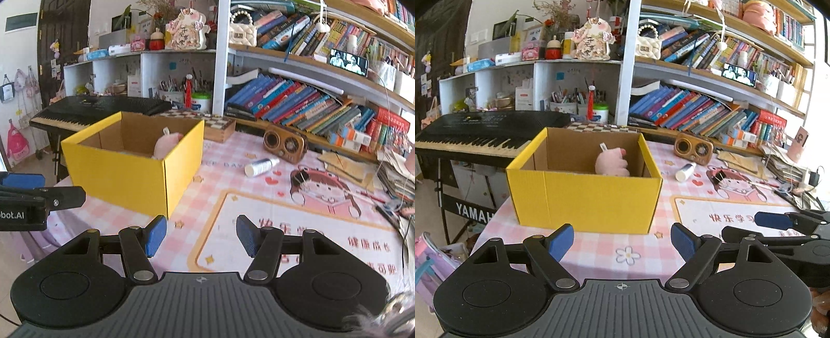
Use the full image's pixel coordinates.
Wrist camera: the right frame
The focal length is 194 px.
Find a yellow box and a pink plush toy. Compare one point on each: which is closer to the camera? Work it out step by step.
Yellow box: at (584, 198), depth ~ 28.4 cm
Pink plush toy: at (610, 162), depth ~ 42.1 cm
Depths: 28.4 < 42.1
Answer: yellow box
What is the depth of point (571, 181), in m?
0.267
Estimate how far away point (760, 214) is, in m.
0.188
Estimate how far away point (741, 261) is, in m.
0.066
